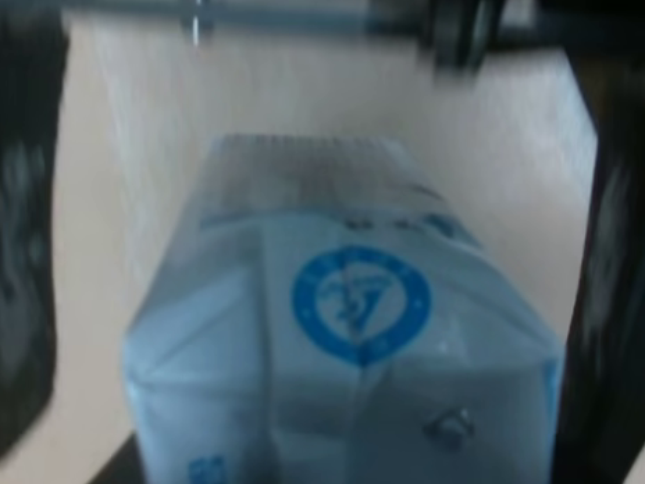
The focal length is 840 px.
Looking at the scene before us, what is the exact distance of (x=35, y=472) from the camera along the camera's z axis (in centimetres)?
37.8

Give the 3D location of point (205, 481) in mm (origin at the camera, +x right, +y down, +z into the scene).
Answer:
(-10, 21, 72)

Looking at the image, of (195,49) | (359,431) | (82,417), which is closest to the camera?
(359,431)

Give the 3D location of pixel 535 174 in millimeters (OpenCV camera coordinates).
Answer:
(104, -33, 417)

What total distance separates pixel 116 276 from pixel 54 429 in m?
0.075

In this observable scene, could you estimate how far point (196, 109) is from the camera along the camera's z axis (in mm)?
427

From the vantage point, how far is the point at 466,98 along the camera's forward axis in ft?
1.413

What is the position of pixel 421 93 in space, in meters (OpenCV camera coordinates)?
(0.051, -0.075, 0.431)

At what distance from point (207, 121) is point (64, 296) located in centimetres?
11.2

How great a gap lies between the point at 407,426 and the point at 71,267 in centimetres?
35.4

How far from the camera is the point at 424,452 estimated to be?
72mm

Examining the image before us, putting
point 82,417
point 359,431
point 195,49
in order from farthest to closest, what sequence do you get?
1. point 195,49
2. point 82,417
3. point 359,431

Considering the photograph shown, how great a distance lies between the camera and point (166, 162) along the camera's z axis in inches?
16.46

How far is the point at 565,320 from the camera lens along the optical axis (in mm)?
397

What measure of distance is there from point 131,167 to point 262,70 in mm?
84

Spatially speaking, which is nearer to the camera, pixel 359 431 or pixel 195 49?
pixel 359 431

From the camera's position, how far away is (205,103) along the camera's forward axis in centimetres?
42.8

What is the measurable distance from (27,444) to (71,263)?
0.085 m

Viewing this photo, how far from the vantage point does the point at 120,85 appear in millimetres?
432

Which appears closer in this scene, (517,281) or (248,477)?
(248,477)

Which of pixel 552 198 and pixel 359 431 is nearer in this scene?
pixel 359 431

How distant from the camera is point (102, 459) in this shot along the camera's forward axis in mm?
379
